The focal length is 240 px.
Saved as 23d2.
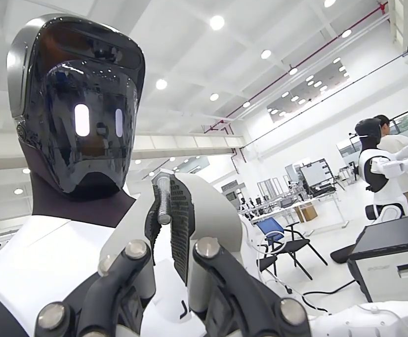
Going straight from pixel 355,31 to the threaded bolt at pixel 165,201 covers 23.8 ft.
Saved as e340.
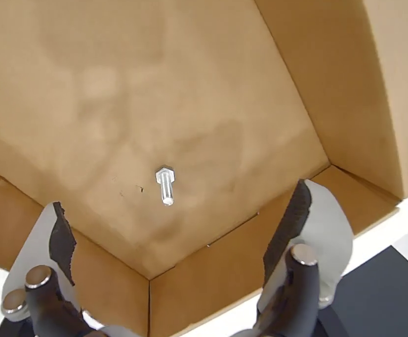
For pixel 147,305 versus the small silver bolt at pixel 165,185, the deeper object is pixel 147,305.
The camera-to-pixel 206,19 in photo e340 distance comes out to 0.5 ft.
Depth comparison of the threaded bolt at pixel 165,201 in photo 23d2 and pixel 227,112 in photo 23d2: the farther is pixel 227,112 in photo 23d2.
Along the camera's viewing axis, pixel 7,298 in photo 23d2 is 0.6 ft out.
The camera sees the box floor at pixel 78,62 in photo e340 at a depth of 0.5 ft.
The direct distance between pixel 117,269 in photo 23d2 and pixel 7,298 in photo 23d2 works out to 0.6 ft.
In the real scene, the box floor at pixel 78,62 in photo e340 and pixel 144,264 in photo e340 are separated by 0.6 ft, point to point.
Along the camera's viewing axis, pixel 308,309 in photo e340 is 0.2 ft out.
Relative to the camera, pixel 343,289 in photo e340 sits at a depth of 2.6 ft.
